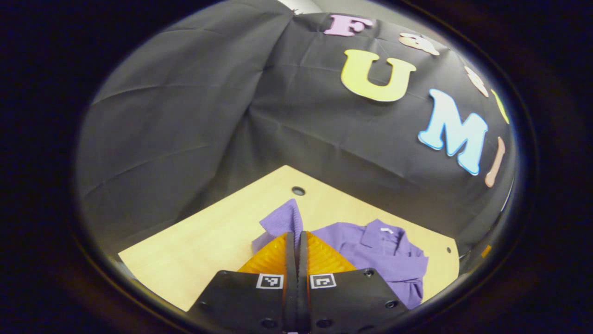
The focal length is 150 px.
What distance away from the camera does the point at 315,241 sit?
0.116 meters

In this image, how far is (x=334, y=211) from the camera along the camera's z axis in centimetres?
50.1

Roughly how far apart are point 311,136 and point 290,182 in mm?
295

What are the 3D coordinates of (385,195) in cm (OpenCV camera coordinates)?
(41.7, 13.6, 59.7)

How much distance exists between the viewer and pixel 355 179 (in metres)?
0.655

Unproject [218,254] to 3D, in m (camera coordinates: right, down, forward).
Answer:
(-0.167, 0.206, 0.235)

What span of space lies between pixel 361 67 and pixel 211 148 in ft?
3.328

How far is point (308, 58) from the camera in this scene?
2.059ft

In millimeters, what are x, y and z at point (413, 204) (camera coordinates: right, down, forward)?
(565, 189, 535)

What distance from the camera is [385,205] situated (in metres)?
0.613

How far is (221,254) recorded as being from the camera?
0.239 metres

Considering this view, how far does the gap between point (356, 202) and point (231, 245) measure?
0.524 m

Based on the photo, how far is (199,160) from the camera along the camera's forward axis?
775mm

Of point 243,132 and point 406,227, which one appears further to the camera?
point 243,132

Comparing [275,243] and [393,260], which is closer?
[275,243]

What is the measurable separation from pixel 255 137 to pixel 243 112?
0.231 meters

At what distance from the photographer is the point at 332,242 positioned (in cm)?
35.1

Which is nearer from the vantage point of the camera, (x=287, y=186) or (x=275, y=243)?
(x=275, y=243)

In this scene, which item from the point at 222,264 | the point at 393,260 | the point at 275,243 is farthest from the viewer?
the point at 393,260

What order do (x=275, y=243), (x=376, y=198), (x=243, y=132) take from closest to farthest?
(x=275, y=243) < (x=376, y=198) < (x=243, y=132)

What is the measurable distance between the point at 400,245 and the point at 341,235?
0.256 meters

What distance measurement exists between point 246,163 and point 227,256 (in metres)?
0.854

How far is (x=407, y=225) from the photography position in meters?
0.510
